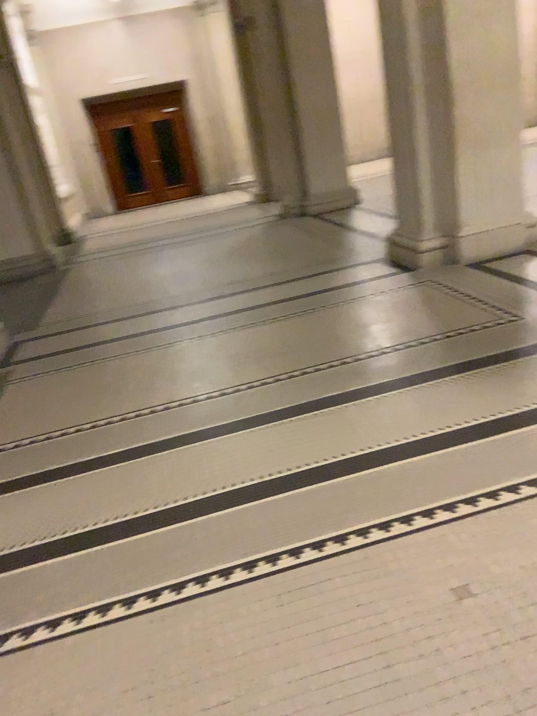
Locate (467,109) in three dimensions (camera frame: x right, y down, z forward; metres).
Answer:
(1.54, -1.86, 4.59)

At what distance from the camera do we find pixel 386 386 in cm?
306

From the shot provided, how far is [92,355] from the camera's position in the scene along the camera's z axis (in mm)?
4375

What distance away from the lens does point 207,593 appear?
1.90 meters

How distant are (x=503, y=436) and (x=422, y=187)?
302cm

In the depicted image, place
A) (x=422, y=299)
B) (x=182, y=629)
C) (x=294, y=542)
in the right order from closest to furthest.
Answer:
(x=182, y=629) → (x=294, y=542) → (x=422, y=299)

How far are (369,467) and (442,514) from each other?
425 mm

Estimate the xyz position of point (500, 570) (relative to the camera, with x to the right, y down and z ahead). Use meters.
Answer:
(0.69, 0.65, 1.76)

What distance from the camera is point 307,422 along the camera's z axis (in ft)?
9.38

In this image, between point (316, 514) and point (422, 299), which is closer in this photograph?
point (316, 514)

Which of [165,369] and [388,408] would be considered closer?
[388,408]

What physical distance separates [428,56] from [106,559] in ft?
14.3

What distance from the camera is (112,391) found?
367cm

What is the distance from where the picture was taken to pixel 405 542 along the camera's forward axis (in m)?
1.95

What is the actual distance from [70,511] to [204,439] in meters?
0.71

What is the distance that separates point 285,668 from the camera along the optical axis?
158 cm

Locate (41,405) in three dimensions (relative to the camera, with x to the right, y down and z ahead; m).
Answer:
(-1.38, 0.34, 3.65)

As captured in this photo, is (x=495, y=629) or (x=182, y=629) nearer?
(x=495, y=629)

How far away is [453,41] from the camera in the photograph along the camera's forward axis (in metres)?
4.50

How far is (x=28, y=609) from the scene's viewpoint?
1957mm

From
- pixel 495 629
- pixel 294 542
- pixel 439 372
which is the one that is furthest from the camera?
pixel 439 372

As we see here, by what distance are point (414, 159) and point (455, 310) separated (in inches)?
66.9

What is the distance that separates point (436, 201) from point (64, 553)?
3959 mm
